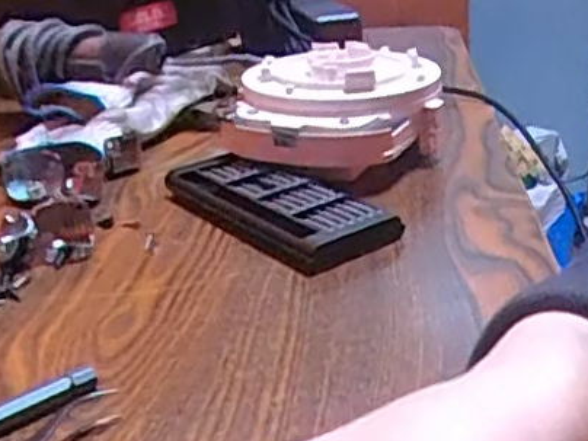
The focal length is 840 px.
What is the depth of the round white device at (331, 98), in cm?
59.4
